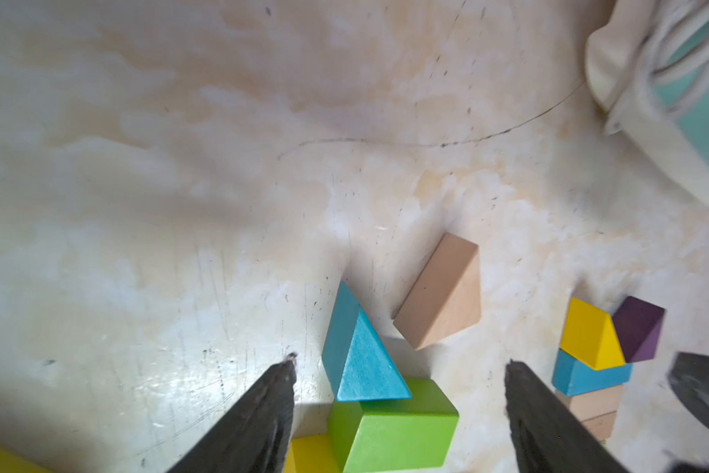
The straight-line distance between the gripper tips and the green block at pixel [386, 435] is 7.0 cm.
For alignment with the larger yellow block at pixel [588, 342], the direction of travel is right.
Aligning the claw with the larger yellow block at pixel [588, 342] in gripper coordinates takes 14.6 cm to the right and 9.8 cm down.
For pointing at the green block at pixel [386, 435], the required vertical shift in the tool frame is down.
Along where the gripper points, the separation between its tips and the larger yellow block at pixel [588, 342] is 9.8 cm.
